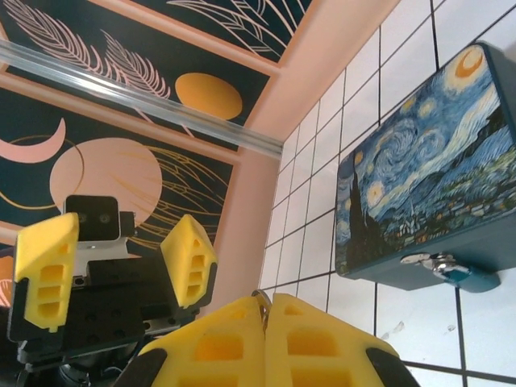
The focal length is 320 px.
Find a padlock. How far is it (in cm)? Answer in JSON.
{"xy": [451, 268], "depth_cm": 22.1}
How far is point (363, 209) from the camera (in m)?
0.278
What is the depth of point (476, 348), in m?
0.224
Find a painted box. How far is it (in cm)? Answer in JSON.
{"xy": [427, 177], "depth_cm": 21.5}
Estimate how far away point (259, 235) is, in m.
0.833
